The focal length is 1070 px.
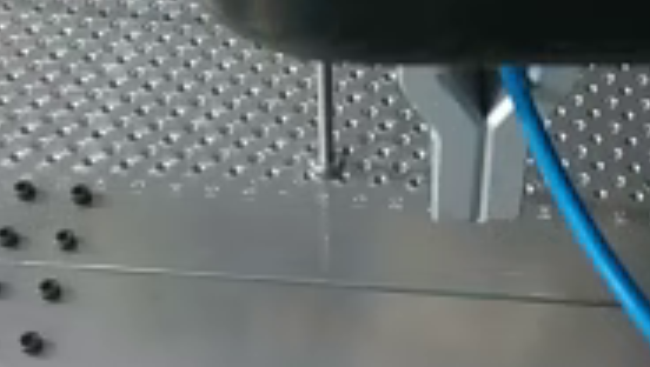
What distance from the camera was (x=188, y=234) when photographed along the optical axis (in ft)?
1.856

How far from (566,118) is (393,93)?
0.102 metres

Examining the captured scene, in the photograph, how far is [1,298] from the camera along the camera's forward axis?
21.38 inches

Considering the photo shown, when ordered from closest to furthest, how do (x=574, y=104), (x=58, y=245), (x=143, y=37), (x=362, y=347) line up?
(x=362, y=347)
(x=58, y=245)
(x=574, y=104)
(x=143, y=37)

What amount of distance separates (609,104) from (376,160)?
14.3cm

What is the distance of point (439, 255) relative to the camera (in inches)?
21.75

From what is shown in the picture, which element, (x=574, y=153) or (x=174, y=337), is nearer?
(x=174, y=337)

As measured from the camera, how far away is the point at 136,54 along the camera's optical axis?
2.140 feet

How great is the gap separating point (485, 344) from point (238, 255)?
0.439 ft

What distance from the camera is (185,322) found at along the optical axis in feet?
1.739

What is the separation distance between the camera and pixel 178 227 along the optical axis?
1.864ft

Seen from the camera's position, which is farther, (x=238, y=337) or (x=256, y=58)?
(x=256, y=58)

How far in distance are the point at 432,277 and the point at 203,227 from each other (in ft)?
0.404

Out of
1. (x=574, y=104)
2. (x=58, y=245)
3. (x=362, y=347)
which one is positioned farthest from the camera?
(x=574, y=104)

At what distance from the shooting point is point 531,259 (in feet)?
1.802

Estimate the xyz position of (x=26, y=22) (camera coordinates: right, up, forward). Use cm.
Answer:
(-18.3, 9.9, 67.1)

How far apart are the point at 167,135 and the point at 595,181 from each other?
9.43 inches

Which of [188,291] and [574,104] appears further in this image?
[574,104]

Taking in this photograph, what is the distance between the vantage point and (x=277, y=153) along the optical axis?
601 millimetres

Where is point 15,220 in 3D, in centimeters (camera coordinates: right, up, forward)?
(-16.0, -1.9, 57.3)

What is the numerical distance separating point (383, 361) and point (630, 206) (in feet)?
0.534

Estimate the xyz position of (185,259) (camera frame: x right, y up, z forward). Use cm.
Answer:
(-7.1, -3.9, 55.6)

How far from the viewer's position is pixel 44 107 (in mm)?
626
